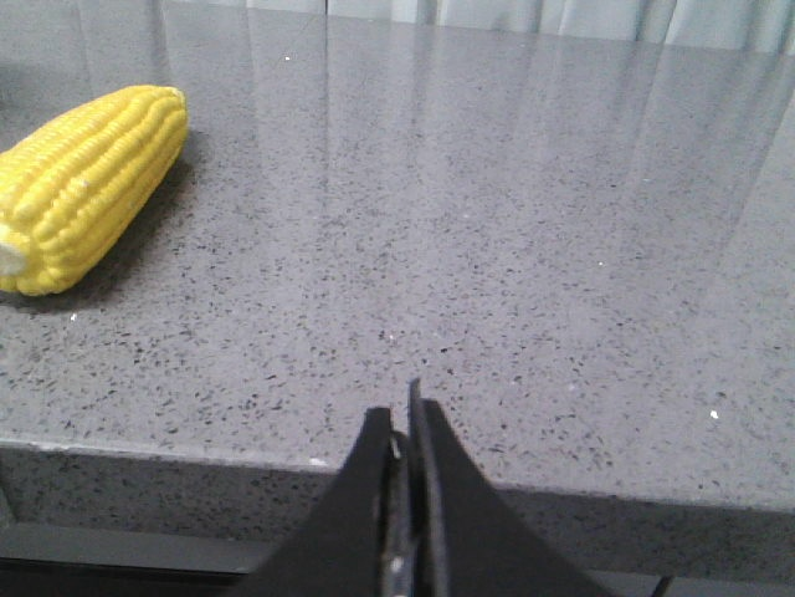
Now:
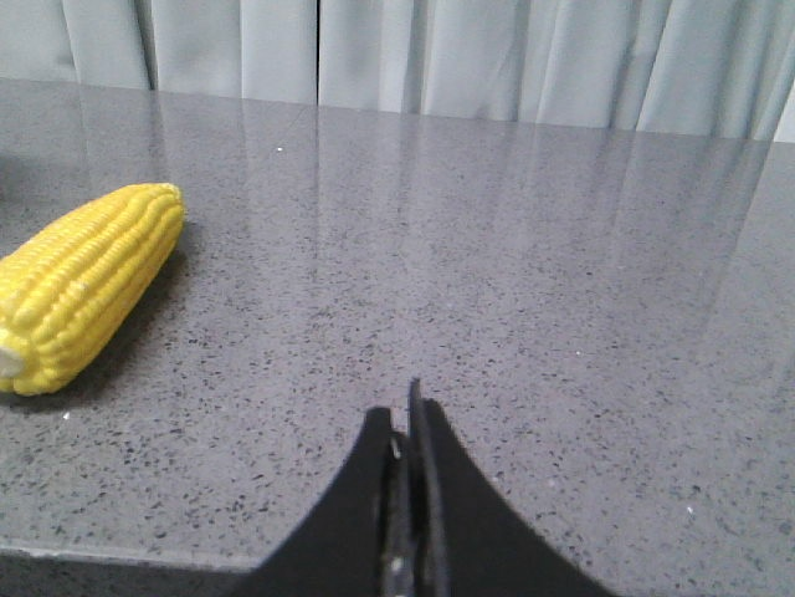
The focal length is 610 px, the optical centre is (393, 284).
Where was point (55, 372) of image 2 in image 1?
[59, 271]
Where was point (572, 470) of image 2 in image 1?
[592, 376]
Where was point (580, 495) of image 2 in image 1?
[601, 400]
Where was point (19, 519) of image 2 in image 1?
[27, 414]
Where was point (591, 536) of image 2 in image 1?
[612, 438]
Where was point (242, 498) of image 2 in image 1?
[255, 396]
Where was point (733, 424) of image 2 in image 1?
[761, 334]
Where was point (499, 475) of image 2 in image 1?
[517, 379]
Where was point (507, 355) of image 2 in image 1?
[526, 265]
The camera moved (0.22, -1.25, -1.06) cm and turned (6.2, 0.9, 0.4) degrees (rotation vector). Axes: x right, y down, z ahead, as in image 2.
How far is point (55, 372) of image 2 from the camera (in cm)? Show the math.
Same point in image 1: (59, 271)
Lens distortion: small
Without the rotation = (59, 271) rotated by (-6.2, -0.9, -0.4) degrees = (45, 340)
Disparity in y = 340 - 372 = -32 px
Pixels from centre = 340 - 284 = 56 px
Depth = (focal length * move down - pixels from centre * move ahead) / disparity = (610 * (-1.25) - 56 * (-1.06)) / (-32) = (-762.5 - (-59.36)) / (-32) = -703.14 / (-32) = 22.0 cm
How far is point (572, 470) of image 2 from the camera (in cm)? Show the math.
Same point in image 1: (592, 376)
Lens distortion: small
Without the rotation = (592, 376) rotated by (-6.2, -0.9, -0.4) degrees = (587, 443)
Disparity in y = 443 - 470 = -27 px
Pixels from centre = 443 - 284 = 159 px
Depth = (focal length * move down - pixels from centre * move ahead) / disparity = (610 * (-1.25) - 159 * (-1.06)) / (-27) = (-762.5 - (-168.54)) / (-27) = -593.96 / (-27) = 22.0 cm
